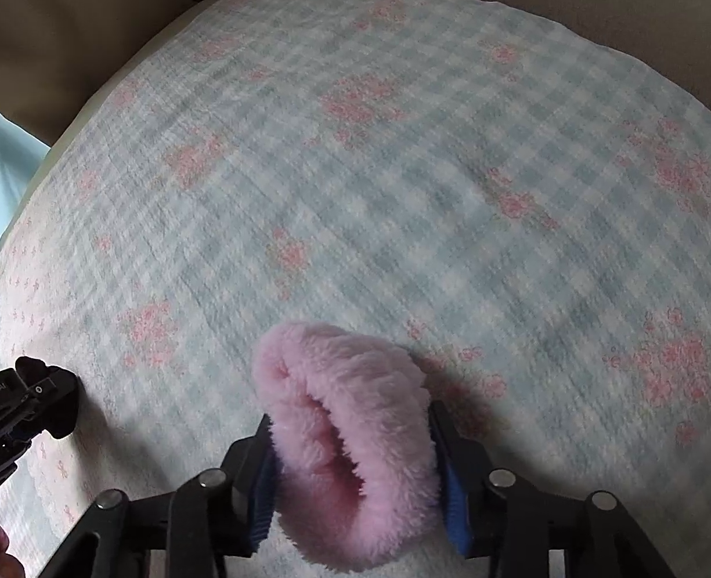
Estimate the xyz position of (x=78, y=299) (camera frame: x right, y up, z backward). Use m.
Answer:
(-0.213, -0.003, -0.214)

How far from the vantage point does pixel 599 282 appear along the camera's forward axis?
0.116 metres

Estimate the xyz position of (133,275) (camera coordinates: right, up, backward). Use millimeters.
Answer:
(-141, 11, -197)

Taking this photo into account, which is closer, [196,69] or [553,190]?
[553,190]

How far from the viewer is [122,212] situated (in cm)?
22.2

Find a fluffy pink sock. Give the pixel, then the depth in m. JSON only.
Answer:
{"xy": [353, 441], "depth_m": 0.087}

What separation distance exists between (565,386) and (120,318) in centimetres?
24.1

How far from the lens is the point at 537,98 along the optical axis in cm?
14.5

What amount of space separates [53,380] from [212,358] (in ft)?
0.452

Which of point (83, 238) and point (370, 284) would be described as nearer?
point (370, 284)

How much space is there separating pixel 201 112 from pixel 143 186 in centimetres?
6.9

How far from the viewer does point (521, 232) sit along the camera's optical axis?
13.2 cm

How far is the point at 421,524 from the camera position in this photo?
0.250 ft

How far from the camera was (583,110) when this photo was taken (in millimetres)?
135

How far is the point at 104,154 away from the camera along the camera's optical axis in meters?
0.265

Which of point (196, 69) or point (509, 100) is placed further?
point (196, 69)

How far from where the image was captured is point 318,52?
205mm

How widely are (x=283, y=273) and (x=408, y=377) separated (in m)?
0.083
